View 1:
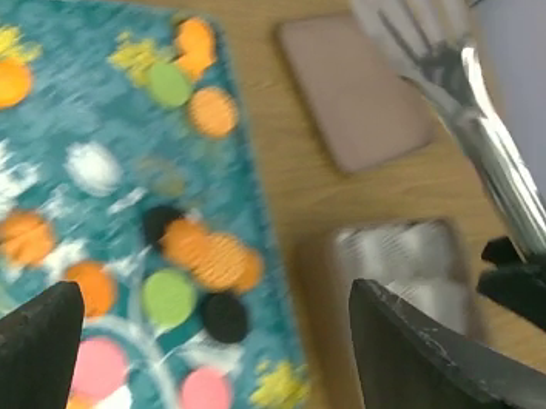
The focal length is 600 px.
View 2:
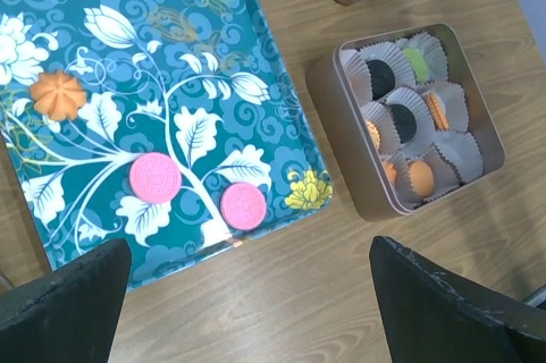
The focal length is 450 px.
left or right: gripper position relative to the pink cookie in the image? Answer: right
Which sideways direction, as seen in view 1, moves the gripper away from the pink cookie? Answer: right
